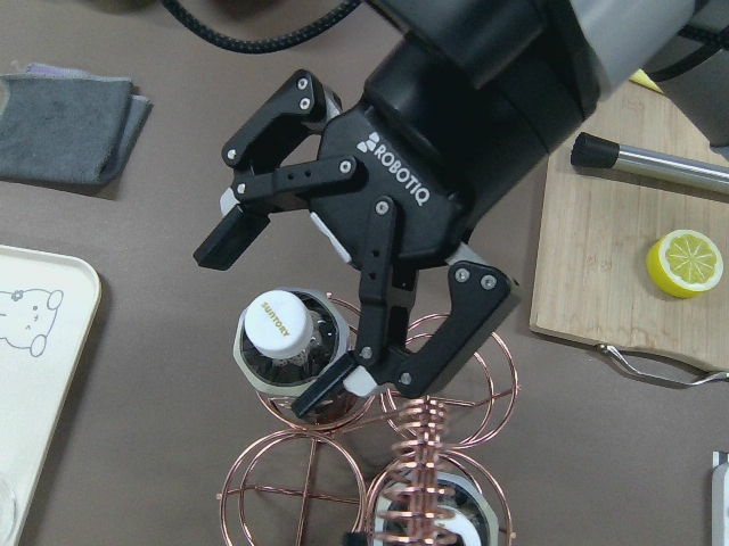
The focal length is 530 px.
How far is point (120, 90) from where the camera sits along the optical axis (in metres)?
0.526

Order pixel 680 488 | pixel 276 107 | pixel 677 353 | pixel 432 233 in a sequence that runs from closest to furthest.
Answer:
1. pixel 432 233
2. pixel 276 107
3. pixel 680 488
4. pixel 677 353

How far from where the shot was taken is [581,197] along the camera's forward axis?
51.2 cm

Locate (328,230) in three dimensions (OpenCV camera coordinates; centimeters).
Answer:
(-1.5, -1.9, 22.5)

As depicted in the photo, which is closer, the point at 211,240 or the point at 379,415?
the point at 211,240

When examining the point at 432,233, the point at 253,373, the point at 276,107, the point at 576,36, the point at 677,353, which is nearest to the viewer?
the point at 576,36

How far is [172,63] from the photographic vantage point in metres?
0.553

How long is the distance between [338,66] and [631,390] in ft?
1.396

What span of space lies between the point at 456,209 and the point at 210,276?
32.6cm

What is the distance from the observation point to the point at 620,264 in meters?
0.490

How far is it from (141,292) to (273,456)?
18.5 centimetres

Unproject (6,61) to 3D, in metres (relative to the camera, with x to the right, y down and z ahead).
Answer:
(-0.371, -0.222, 0.544)

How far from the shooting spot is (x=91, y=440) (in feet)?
1.394

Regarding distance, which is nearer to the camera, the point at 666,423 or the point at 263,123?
the point at 263,123

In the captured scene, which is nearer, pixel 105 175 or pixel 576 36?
pixel 576 36

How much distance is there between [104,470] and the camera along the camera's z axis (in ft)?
1.370

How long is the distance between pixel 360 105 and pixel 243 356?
14.9cm

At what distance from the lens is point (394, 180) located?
8.34 inches

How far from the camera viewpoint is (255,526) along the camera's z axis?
1.343ft

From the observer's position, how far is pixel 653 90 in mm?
562

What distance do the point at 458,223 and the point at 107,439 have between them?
14.31 inches

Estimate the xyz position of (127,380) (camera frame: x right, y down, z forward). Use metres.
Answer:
(-0.199, 0.087, 0.442)

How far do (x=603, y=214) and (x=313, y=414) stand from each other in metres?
0.330
